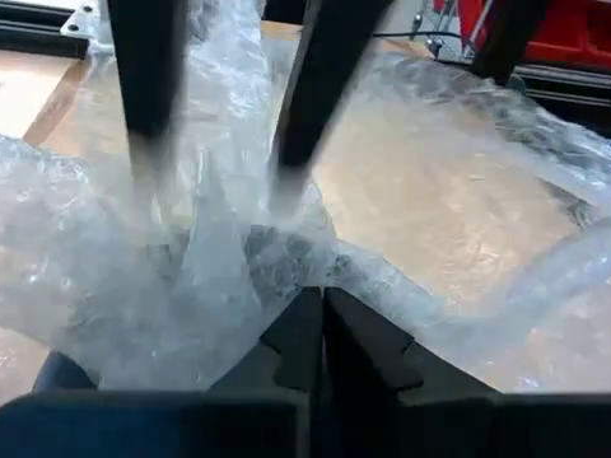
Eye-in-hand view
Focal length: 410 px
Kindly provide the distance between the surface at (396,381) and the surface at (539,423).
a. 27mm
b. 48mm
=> a.
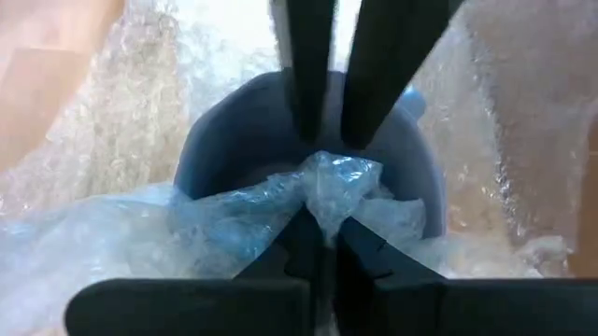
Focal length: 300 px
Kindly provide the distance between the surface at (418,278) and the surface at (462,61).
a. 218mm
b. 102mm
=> a.
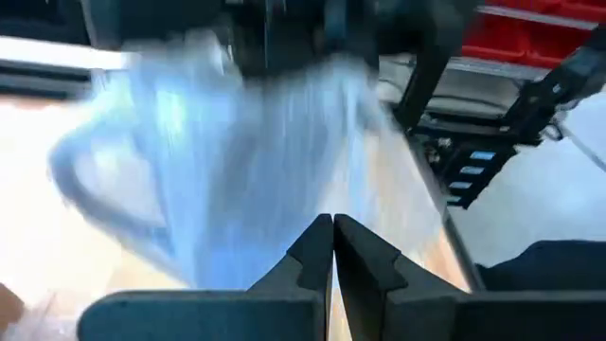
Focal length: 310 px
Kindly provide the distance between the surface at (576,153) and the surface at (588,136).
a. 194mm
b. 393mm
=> a.
